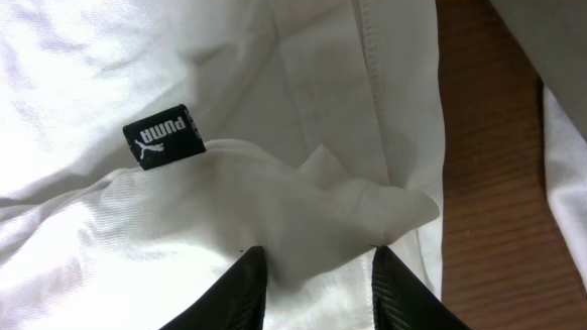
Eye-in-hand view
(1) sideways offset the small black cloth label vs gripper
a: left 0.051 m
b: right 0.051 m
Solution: a
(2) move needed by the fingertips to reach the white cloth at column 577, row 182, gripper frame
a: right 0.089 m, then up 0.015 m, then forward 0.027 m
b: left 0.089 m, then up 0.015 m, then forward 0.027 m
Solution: a
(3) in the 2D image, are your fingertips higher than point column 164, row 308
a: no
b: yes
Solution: b
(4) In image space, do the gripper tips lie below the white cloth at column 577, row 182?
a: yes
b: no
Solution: a
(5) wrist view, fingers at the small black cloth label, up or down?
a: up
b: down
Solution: a
